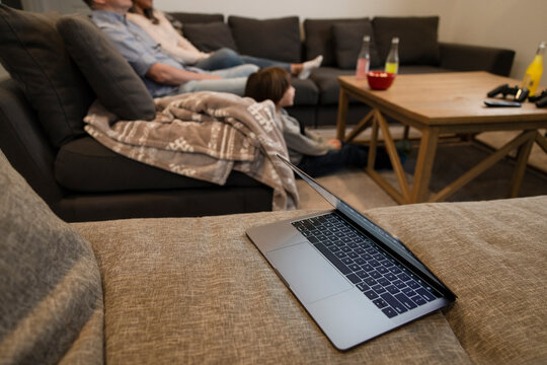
Operator: between the gray throw pillow near (x=106, y=69) and the laptop which is further from camera
Robot: gray throw pillow
Operator: Compare the laptop with the gray throw pillow near (x=106, y=69) and say which is bigger.
Robot: gray throw pillow
Operator: How far from the laptop keyboard near (x=366, y=265) is the laptop near (x=349, y=271)? (in inches)
Robot: 1.4
Operator: What is the depth value of the laptop keyboard? (in inches)
Robot: 28.5
